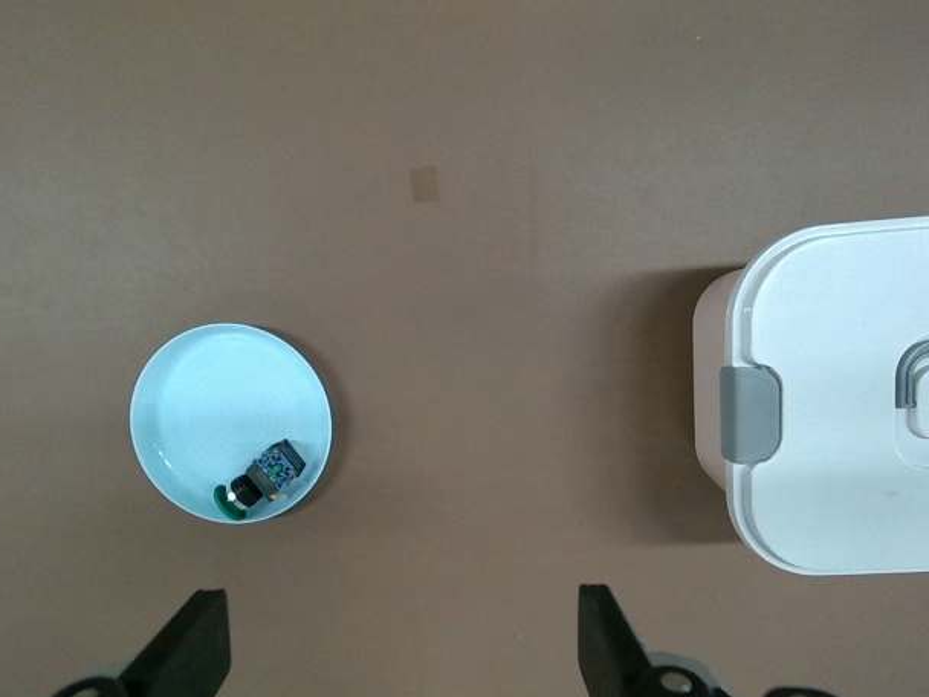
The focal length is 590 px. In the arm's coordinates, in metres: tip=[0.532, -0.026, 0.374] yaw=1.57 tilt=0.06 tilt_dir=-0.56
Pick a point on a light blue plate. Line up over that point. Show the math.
Light blue plate: pixel (228, 390)
Where the gripper would land: (446, 384)
Gap right in the image: about -0.202 m
Gap up in the image: about -0.001 m
Image right, in the arm's axes = (cos(yaw), sin(yaw)) = (cos(1.57), sin(1.57)) = (0.001, 1.000)
Image up, in the arm's axes = (-sin(yaw), cos(yaw)) = (-1.000, 0.001)
Move = gap right * image right + gap up * image up = -0.202 * (0.001, 1.000) + (-0.001) * (-1.000, 0.001) = (0.001, -0.202) m
New position = tip + move = (0.532, -0.026) + (0.001, -0.202) = (0.533, -0.228) m
Distance to move = sqrt(0.001^2 + (-0.202)^2) = 0.202 m
Lined up before the move (within 0.02 m)? 0.202 >= 0.02, so no
